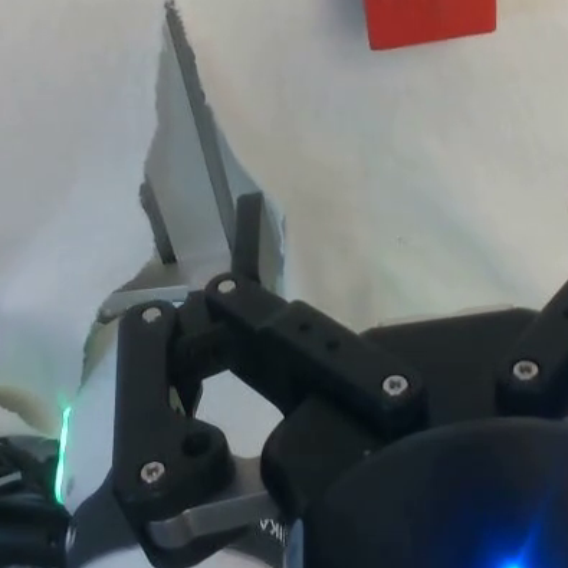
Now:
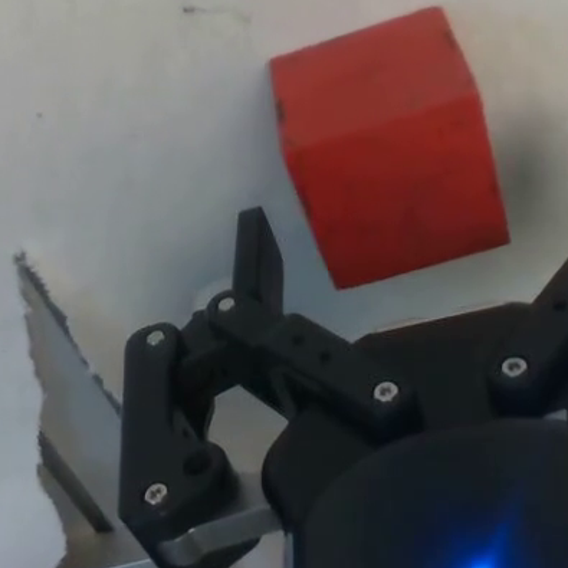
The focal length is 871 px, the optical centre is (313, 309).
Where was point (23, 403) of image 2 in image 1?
[140, 131]
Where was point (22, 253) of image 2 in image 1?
[172, 0]
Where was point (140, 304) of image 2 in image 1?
[247, 59]
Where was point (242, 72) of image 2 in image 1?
out of view
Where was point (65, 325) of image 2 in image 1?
[187, 68]
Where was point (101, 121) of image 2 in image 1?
out of view
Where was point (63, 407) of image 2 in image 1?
[167, 142]
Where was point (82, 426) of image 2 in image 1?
[176, 162]
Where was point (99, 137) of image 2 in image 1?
out of view
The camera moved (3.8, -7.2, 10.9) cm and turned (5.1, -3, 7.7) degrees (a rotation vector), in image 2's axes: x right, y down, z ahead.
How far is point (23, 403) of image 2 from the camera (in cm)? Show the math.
Match in image 1: (140, 131)
Lens distortion: small
Without the rotation = (140, 131) rotated by (-5.1, 3, -7.7) degrees = (172, 233)
Disparity in y = 233 - 403 = -170 px
Pixels from centre = 233 - 309 = -76 px
Depth = (focal length * move down - pixels from centre * move ahead) / disparity = (871 * (-7.2) - (-76) * 10.9) / (-170) = (-6271.2 - (-828.4)) / (-170) = -5442.8 / (-170) = 32.0 cm
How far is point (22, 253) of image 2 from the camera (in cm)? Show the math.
Match in image 1: (172, 0)
Lens distortion: small
Without the rotation = (172, 0) rotated by (-5.1, 3, -7.7) degrees = (188, 104)
Disparity in x = 188 - 22 = 166 px
Pixels from centre = 188 - 313 = -125 px
Depth = (focal length * move right - pixels from centre * move ahead) / disparity = (871 * 3.8 - (-125) * 10.9) / 166 = (3309.8 - (-1362.5)) / 166 = 4672.3 / 166 = 28.1 cm
